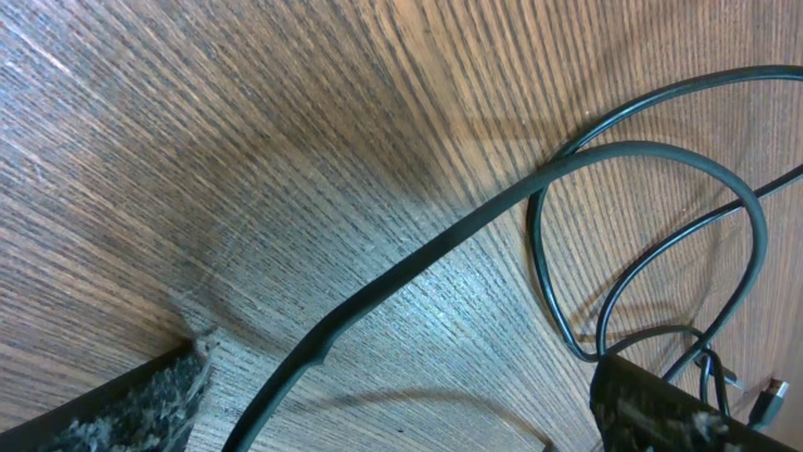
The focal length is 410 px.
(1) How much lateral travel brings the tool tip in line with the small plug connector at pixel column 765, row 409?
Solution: right 29.3 cm
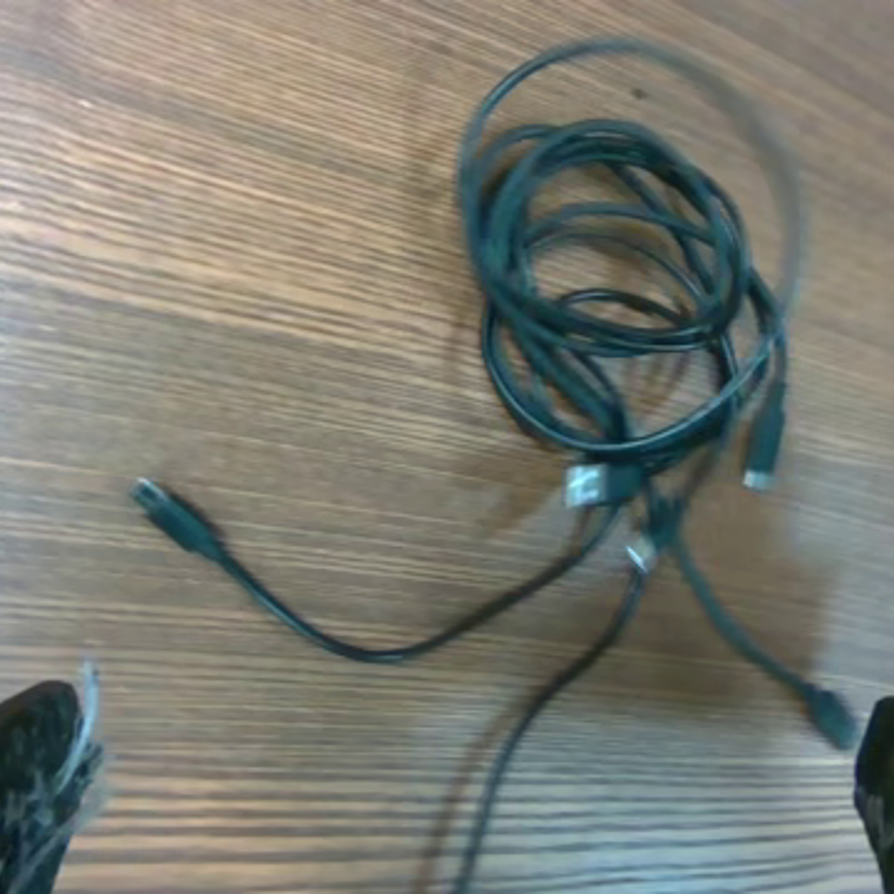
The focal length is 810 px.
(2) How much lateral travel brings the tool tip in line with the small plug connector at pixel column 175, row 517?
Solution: left 8.2 cm
